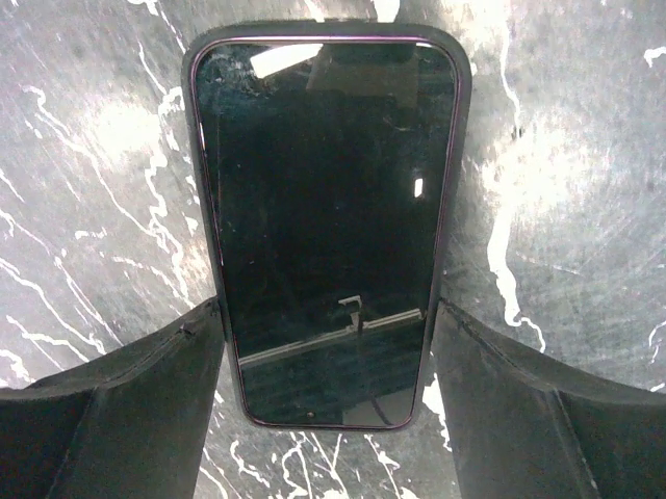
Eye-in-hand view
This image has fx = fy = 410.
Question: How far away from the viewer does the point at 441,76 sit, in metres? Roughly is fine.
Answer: 0.10 metres

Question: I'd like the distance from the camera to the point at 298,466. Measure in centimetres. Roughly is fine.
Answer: 21 centimetres

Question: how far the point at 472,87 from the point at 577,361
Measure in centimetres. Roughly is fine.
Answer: 11 centimetres

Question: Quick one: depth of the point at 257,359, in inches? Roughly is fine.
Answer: 6 inches

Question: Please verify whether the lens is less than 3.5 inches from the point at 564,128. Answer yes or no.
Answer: no

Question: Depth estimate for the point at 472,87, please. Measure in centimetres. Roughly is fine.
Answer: 11 centimetres

